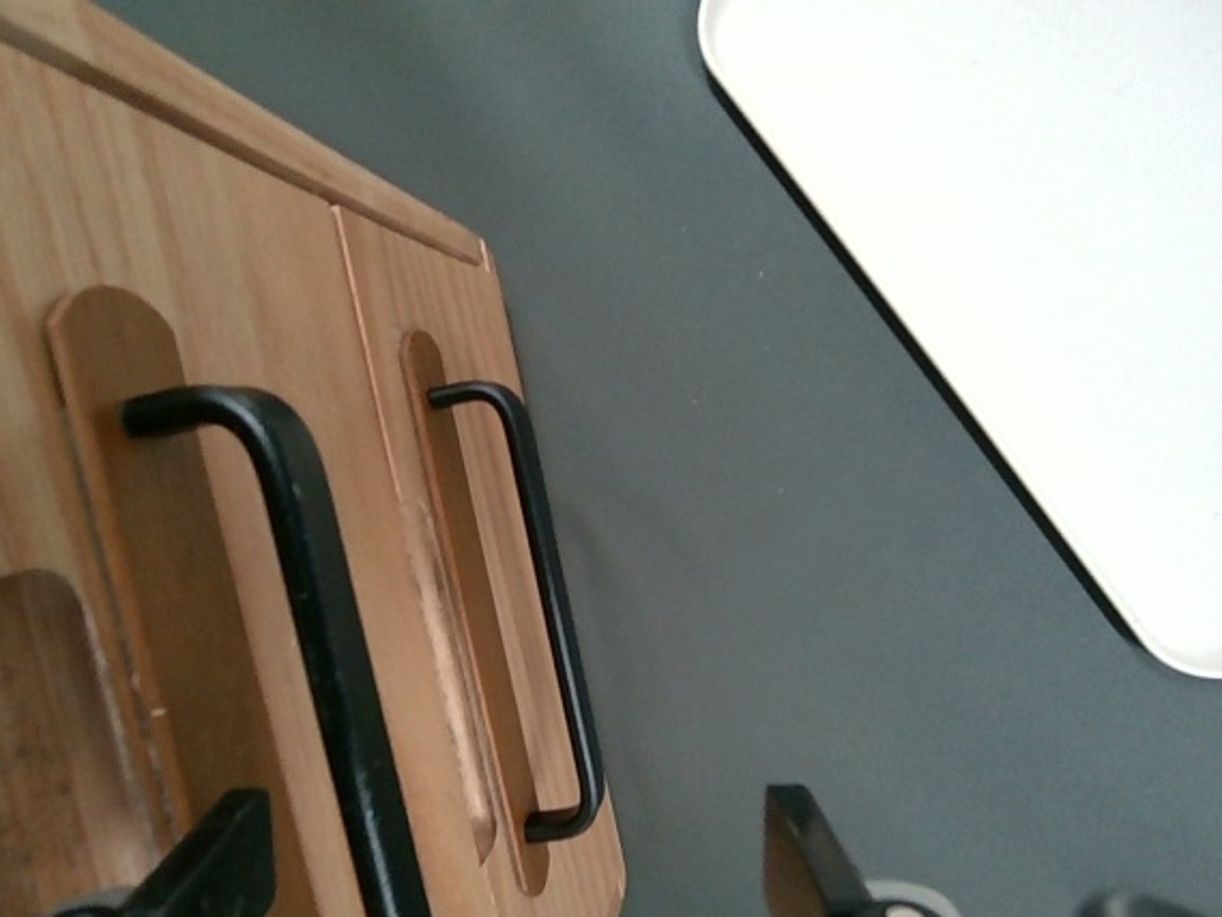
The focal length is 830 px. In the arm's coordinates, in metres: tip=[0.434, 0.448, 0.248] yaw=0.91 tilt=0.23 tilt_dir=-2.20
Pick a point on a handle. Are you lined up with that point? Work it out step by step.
Handle: at (557, 825)
Going straight down, the gripper lands at: (673, 549)
Offset right in the picture ≈ -0.028 m
Offset up in the picture ≈ -0.080 m
Picture right, in the arm's axes = (cos(yaw), sin(yaw)) = (cos(0.91), sin(0.91)) = (0.614, 0.790)
Picture up, in the arm's axes = (-sin(yaw), cos(yaw)) = (-0.790, 0.614)
Move = offset right × picture right + offset up × picture up = -0.028 × (0.614, 0.790) + (-0.080) × (-0.790, 0.614) = (0.046, -0.071) m
Target = tip + move = (0.434, 0.448) + (0.046, -0.071) = (0.480, 0.377) m
Length of the move = √(0.046² + (-0.071)²) = 0.085 m
Lined up (within 0.02 m)? 0.085 ≥ 0.02, so no
